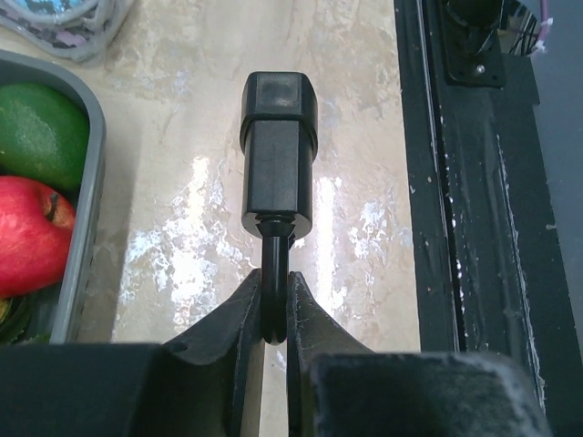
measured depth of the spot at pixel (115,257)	282 mm
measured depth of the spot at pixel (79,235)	223 mm
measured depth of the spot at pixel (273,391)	274 mm
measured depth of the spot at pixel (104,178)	298 mm
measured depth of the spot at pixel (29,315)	248 mm
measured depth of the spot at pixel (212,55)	351 mm
